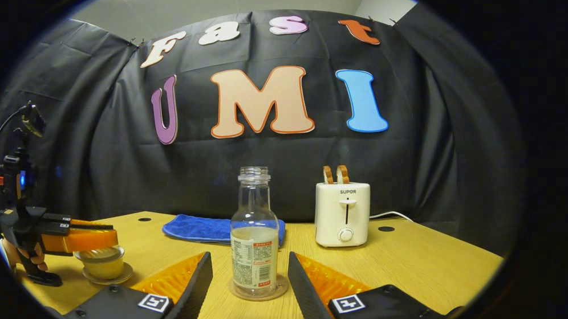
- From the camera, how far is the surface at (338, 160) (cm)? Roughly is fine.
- Approx. 61 centimetres.
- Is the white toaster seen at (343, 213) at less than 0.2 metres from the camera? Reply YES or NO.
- NO.
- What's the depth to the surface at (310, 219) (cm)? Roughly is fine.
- Approx. 61 centimetres.
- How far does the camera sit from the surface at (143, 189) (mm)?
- Approx. 686 millimetres.
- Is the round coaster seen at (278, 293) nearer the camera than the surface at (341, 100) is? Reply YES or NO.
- YES.
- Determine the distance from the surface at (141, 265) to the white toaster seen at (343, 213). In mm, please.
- Approx. 442 millimetres.
